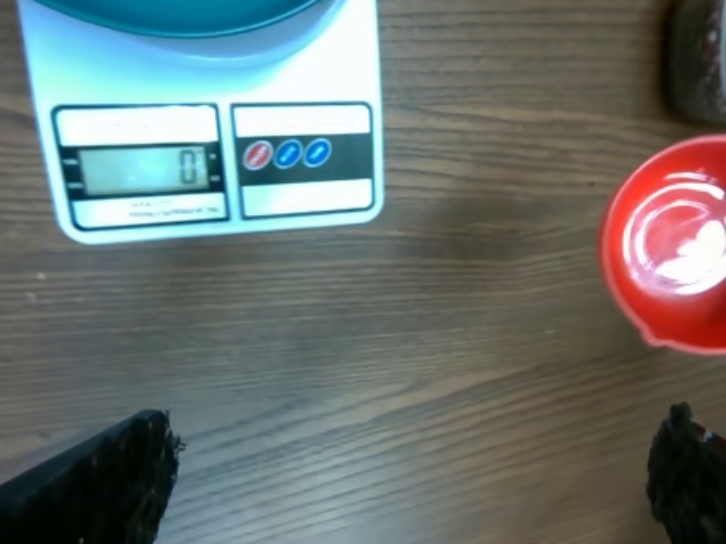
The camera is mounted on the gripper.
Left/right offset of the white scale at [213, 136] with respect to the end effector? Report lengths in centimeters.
That's 9.7 centimeters left.
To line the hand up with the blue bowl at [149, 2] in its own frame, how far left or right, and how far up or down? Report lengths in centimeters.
It's 10.7 centimeters left and 7.3 centimeters up in the gripper's frame.
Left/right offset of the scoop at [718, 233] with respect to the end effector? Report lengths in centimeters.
That's 9.7 centimeters right.
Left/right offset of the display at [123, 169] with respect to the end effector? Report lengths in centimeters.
That's 13.5 centimeters left.
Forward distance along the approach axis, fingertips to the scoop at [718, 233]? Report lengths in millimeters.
84 millimeters more.
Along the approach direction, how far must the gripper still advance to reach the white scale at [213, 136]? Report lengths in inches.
Around 6.7 inches to go.
